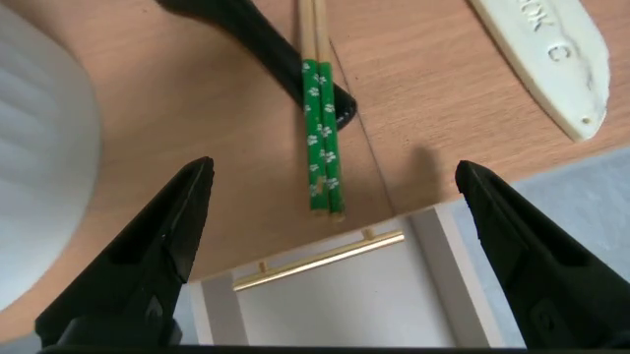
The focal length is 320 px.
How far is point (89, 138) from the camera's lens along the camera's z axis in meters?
0.163

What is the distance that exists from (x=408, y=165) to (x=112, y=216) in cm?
15.3

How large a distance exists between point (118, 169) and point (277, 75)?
0.324 feet

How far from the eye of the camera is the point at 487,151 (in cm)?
16.0

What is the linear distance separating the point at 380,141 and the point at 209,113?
9.4 cm

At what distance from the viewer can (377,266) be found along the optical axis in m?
0.552

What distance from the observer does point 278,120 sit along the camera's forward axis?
0.573ft

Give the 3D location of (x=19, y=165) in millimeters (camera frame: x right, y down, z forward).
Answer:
(-117, -5, 130)

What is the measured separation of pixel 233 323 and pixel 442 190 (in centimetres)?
43.7

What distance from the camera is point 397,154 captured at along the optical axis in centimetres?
16.6

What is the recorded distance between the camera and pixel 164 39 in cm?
19.1

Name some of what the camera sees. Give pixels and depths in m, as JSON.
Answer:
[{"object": "black spoon", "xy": [246, 29], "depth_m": 0.177}, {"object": "white utensil", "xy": [536, 49], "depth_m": 0.160}, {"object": "chopsticks", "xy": [322, 147], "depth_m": 0.156}]

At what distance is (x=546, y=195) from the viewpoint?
2.966ft

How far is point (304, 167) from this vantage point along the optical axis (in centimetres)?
16.7

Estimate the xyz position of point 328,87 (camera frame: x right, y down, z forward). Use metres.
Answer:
(0.008, -0.046, 0.165)
